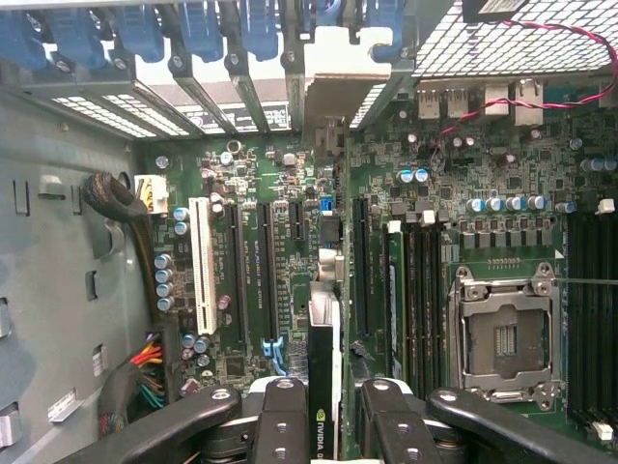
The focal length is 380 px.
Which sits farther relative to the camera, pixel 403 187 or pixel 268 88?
pixel 403 187

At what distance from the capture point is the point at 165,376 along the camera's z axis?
22.8 centimetres

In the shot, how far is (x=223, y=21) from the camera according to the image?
0.124 meters

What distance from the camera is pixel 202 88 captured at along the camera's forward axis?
5.99 inches

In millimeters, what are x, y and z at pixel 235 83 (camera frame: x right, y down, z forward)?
(-28, -59, 146)

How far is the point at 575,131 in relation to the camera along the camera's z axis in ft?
0.813

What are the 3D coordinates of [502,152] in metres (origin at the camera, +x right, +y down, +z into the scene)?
(0.127, -0.055, 0.246)

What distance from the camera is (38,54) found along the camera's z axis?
0.129m

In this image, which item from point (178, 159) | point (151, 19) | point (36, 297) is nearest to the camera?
point (151, 19)

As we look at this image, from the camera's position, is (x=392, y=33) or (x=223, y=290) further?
(x=223, y=290)

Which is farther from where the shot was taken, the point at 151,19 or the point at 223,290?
the point at 223,290

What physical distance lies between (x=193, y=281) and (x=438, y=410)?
0.188m

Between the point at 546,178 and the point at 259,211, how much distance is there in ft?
0.624

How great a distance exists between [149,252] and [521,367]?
25.9cm

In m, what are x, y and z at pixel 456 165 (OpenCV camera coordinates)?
(0.095, -0.046, 0.244)

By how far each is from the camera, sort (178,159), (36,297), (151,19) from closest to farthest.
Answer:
(151,19), (36,297), (178,159)

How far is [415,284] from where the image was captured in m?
0.250

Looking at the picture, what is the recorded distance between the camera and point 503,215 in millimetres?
250

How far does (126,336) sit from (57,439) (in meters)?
0.068

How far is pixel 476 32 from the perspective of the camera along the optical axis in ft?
0.504

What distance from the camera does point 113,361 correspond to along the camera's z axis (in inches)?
8.11

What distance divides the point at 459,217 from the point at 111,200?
0.206 m

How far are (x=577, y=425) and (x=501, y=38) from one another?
258 millimetres
